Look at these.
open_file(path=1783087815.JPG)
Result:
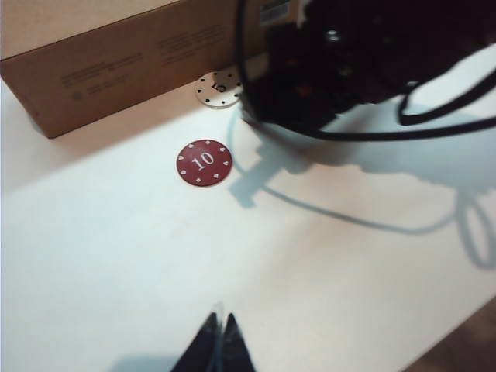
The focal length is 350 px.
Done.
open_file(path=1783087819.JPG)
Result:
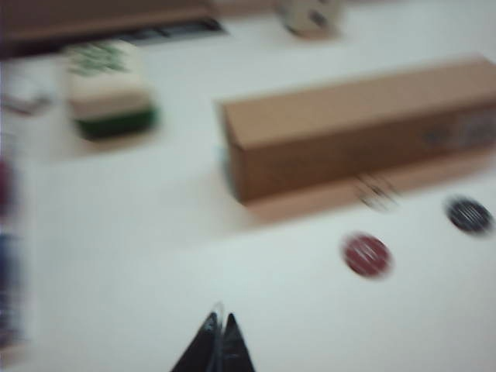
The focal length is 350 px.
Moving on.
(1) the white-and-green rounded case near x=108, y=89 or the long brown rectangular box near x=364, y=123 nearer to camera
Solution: the long brown rectangular box
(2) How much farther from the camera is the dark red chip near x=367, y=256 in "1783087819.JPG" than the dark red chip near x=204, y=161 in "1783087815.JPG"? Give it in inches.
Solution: 1.9 inches
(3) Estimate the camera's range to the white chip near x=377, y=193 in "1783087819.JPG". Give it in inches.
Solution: 13.3 inches
